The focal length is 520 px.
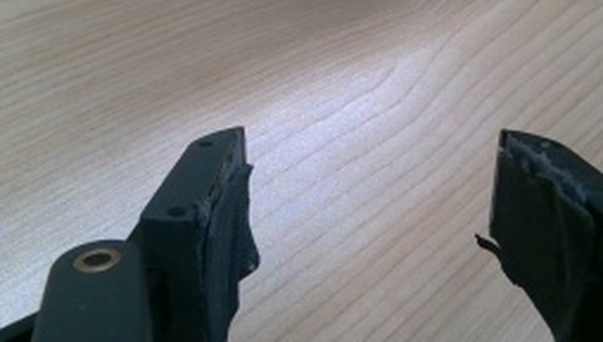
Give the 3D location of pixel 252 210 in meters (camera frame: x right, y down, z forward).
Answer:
(-0.015, 0.012, 0.161)

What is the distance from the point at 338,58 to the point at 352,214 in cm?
6.1

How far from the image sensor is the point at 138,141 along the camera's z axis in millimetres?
161

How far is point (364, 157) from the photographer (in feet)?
0.582

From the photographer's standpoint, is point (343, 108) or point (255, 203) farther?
point (343, 108)

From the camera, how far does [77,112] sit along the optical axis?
0.527ft

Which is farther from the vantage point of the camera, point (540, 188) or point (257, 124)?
point (257, 124)

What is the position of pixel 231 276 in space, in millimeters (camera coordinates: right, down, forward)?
(-12, 19, 92)

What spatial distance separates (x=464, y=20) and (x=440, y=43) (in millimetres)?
20

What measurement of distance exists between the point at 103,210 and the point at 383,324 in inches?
3.51

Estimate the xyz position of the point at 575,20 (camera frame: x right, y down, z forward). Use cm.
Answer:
(12.7, -7.0, 23.2)

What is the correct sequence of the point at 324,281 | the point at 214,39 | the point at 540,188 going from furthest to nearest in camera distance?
the point at 214,39 > the point at 324,281 > the point at 540,188

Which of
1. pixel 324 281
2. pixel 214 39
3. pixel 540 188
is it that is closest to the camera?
pixel 540 188

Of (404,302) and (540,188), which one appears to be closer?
(540,188)

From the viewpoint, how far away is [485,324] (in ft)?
0.536

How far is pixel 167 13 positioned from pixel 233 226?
4.59 inches

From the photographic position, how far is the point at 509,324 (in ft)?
0.542

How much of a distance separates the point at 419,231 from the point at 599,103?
110 mm

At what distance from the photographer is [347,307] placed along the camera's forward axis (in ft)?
0.510

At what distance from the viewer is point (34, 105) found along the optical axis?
15.8 centimetres

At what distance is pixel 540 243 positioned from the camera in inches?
3.42

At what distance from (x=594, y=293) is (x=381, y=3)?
0.523 ft

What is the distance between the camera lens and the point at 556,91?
0.211 meters
